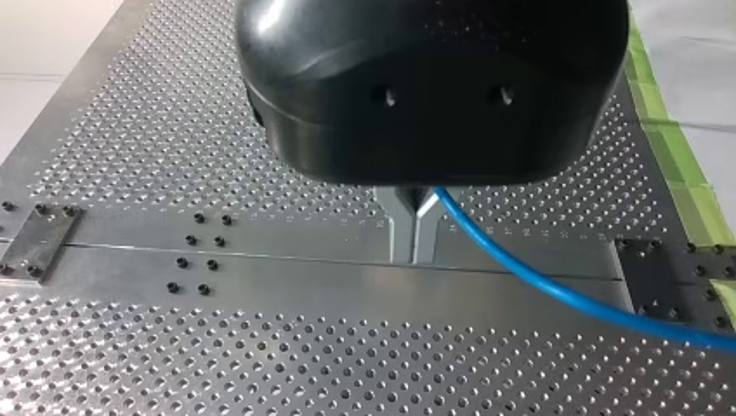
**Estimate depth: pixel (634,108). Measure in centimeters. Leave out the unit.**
71.9

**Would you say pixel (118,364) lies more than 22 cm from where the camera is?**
yes

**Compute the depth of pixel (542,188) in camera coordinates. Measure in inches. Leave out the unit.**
24.4

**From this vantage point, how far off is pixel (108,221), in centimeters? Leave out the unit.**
57.3

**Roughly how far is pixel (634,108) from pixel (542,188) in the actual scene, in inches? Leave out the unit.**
8.6

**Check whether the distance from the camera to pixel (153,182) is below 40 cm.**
no

